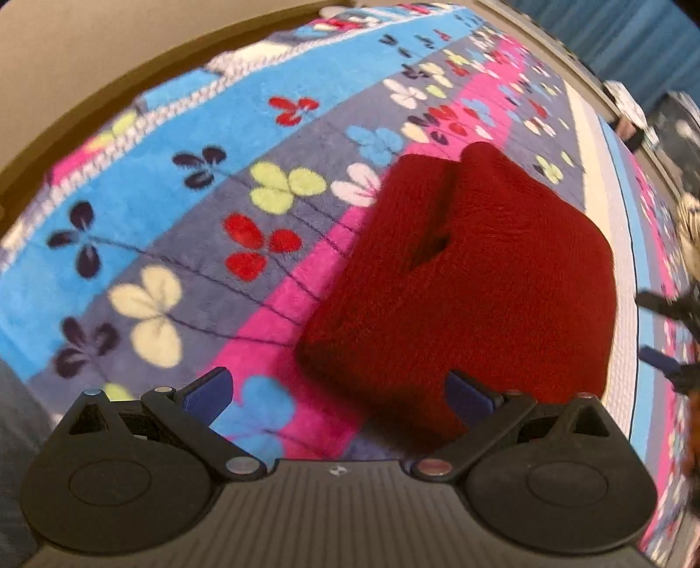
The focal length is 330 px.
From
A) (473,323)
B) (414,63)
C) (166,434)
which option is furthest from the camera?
(414,63)

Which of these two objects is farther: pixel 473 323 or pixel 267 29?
pixel 267 29

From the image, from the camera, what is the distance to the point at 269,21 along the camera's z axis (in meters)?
1.155

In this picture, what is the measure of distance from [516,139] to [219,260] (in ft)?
1.709

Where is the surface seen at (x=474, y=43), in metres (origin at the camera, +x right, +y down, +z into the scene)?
(0.366, -0.683, 0.638)

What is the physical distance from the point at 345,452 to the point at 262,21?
5.649ft

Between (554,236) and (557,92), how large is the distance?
0.961m

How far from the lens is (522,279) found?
0.642ft

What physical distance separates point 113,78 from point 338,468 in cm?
130.1

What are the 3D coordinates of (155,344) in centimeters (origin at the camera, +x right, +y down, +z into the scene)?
(-12.6, 3.5, 19.6)

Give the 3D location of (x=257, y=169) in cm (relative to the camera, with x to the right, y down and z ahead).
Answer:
(-7.3, -11.0, 27.0)

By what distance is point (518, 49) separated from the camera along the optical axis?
2.684ft

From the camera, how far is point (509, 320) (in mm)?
185

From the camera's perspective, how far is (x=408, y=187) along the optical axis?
0.937 feet

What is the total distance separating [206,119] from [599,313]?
41.1 cm

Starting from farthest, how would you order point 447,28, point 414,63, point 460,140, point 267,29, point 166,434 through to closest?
point 267,29 > point 447,28 > point 414,63 > point 460,140 > point 166,434

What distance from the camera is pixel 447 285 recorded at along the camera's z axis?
0.182 metres

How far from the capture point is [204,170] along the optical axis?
25.3 centimetres

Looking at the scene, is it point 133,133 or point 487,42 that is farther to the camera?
point 487,42

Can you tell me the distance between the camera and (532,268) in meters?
0.202

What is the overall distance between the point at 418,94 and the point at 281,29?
52.05 inches

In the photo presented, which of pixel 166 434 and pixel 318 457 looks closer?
pixel 166 434

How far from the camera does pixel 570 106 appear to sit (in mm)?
740
